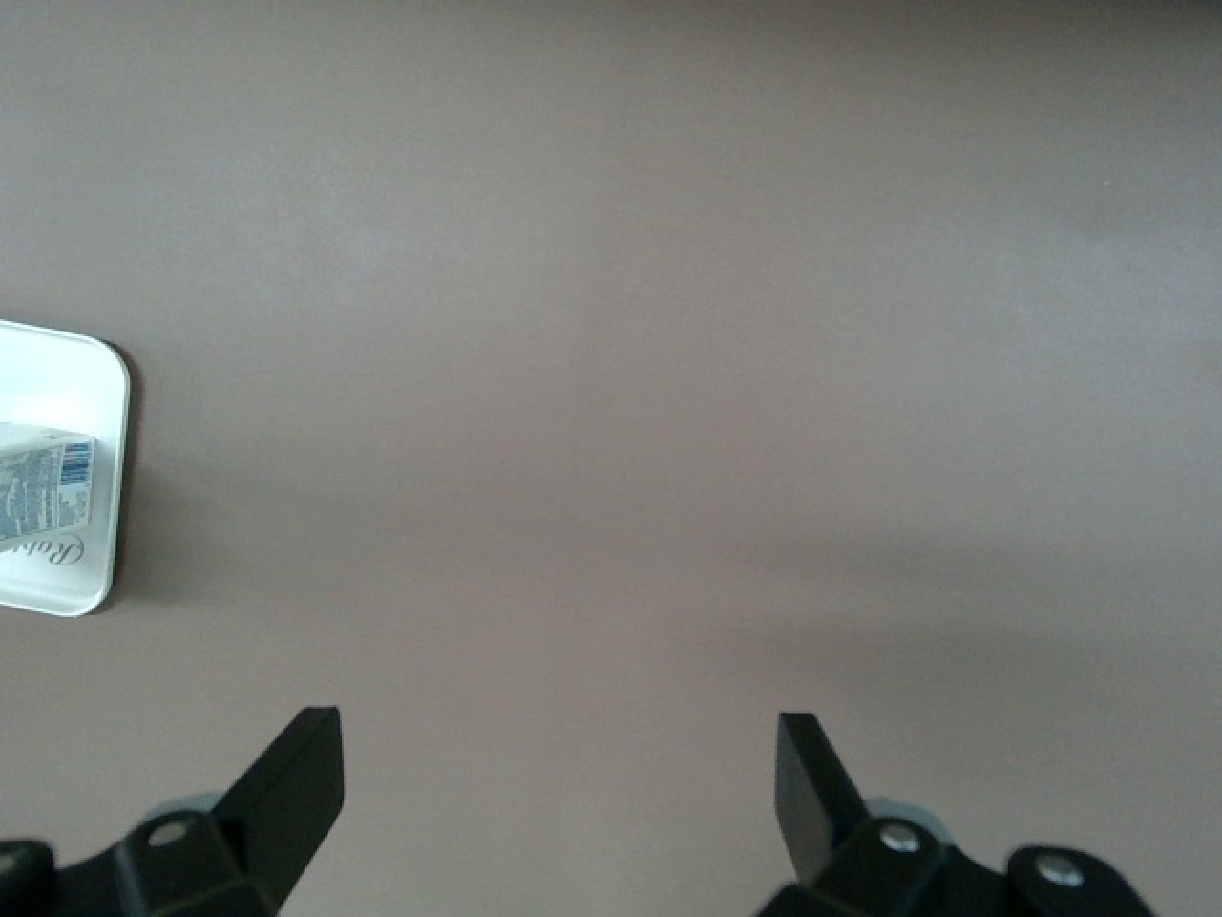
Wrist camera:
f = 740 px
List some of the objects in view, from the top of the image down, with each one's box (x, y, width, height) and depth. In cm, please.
white plastic tray: [0, 319, 130, 298]; 55.1 cm
white box: [0, 422, 94, 128]; 51.6 cm

